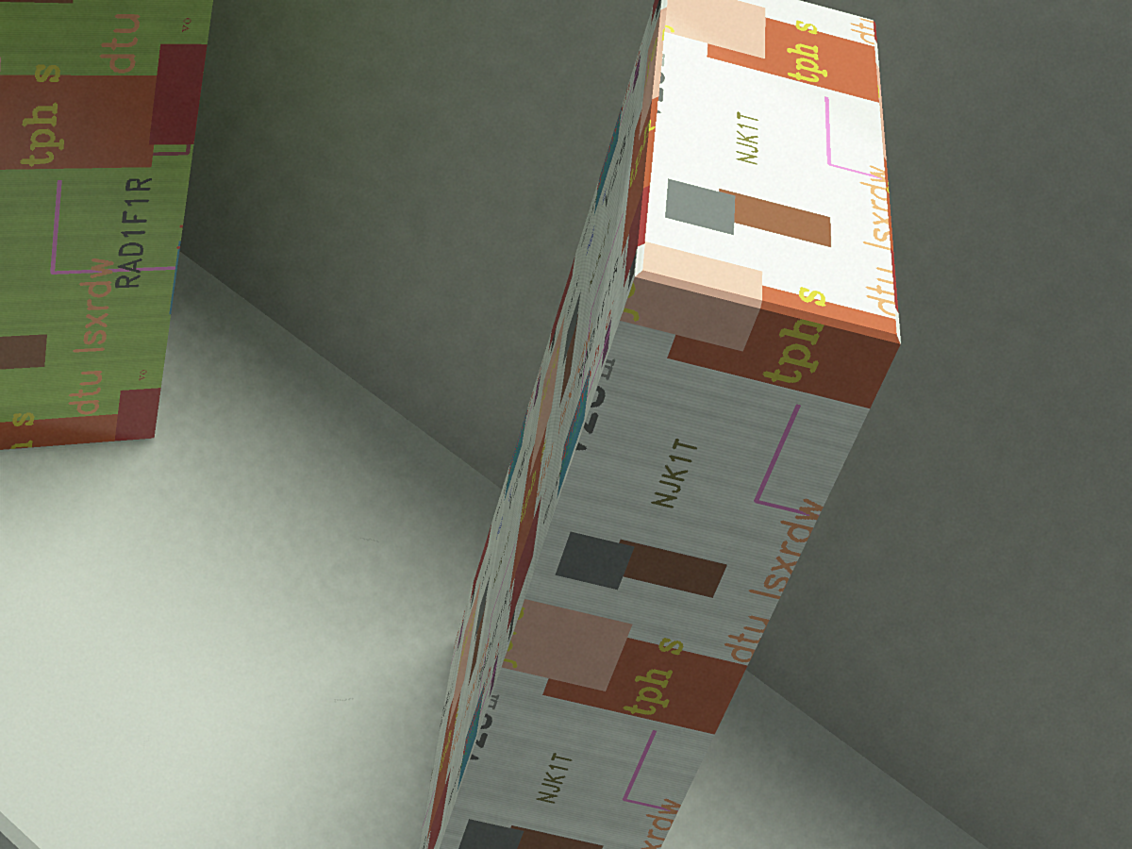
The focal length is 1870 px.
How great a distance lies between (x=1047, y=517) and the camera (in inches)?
14.56

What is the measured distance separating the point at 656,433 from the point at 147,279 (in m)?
0.185

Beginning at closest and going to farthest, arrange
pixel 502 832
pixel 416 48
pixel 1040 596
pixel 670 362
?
pixel 670 362 → pixel 502 832 → pixel 1040 596 → pixel 416 48

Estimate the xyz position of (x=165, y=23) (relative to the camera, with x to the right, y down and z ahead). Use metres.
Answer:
(-0.079, -0.079, 0.368)

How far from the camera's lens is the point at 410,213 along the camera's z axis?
1.448 feet

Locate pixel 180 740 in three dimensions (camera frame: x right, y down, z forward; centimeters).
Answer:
(-8.0, 6.5, 38.6)

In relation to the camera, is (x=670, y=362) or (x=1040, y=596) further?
(x=1040, y=596)

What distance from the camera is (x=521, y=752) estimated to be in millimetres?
311

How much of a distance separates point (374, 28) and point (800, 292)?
0.659 ft

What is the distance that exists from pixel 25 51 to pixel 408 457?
14.6 centimetres

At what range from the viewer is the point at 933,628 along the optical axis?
400 mm

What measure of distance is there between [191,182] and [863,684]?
214 millimetres

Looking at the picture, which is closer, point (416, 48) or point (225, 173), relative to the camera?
point (416, 48)

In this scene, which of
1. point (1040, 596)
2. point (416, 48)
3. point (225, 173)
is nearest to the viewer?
point (1040, 596)

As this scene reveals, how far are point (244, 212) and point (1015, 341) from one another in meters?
0.210

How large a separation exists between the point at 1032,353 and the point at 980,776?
10.6 cm

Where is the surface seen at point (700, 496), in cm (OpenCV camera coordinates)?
(1.9, 1.0, 27.0)

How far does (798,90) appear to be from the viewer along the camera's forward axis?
0.951 ft

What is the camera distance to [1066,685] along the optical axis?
0.385 m

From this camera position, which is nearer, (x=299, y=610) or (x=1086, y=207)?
(x=1086, y=207)

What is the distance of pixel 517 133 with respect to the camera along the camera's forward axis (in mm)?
410

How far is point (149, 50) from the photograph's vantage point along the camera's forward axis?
37.1 cm

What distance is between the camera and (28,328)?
1.345 feet
